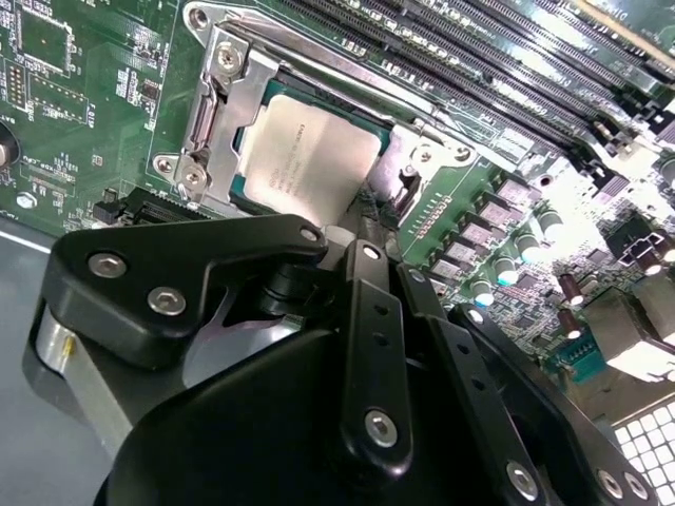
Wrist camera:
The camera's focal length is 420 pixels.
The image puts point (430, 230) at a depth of seven inches.
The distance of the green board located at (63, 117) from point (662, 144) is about eight inches.
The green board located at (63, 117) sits six inches from the camera.
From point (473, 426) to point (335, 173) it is four inches.
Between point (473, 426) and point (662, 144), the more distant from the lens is point (662, 144).
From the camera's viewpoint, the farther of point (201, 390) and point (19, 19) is point (19, 19).
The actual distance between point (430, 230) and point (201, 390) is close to five inches.
